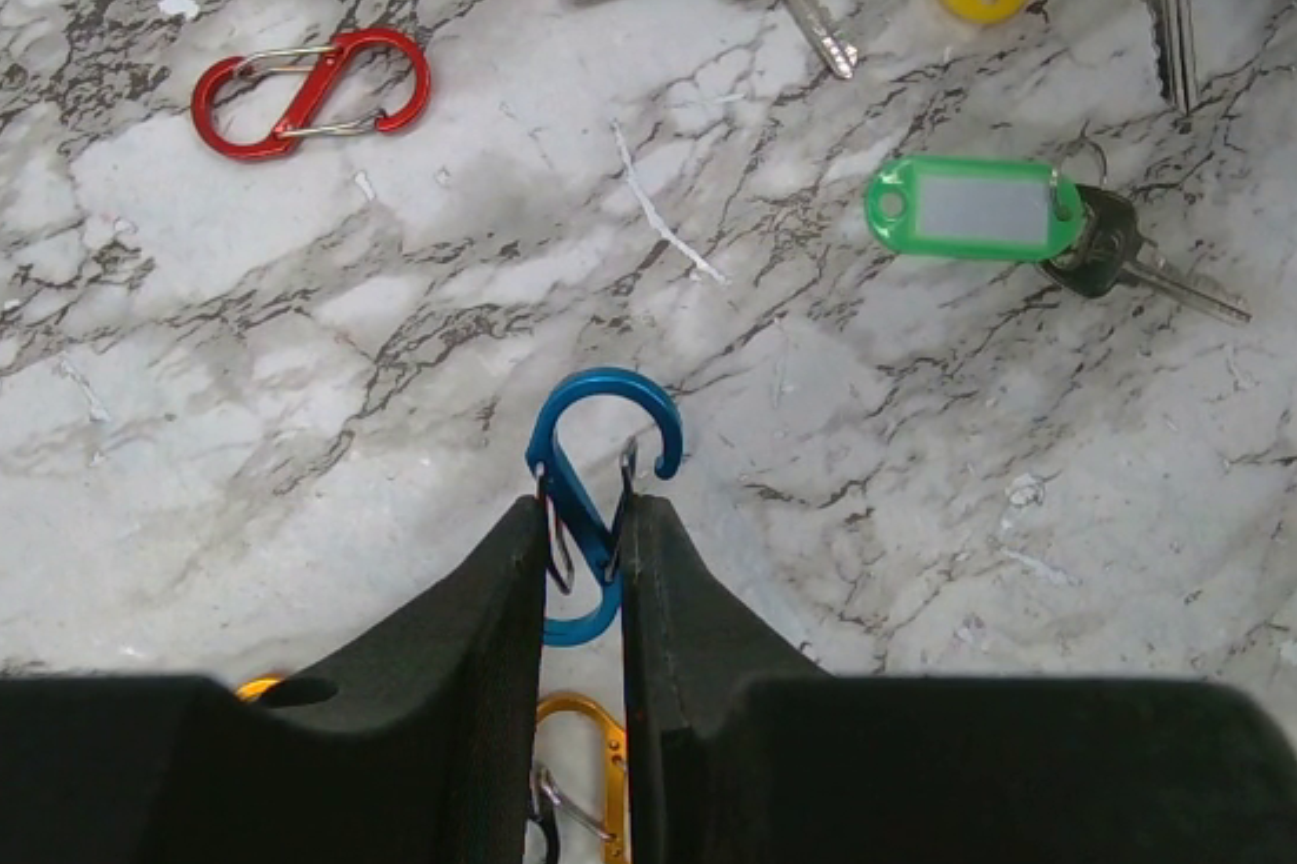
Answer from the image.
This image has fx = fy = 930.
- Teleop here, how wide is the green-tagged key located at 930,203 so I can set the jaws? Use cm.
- 2.2 cm
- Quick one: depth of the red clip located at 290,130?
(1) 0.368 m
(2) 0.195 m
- (2) 0.195 m
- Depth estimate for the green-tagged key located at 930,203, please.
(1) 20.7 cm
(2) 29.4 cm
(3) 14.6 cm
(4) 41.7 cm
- (1) 20.7 cm
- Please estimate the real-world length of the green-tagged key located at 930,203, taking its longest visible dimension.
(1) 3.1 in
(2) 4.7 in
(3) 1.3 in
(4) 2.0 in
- (4) 2.0 in
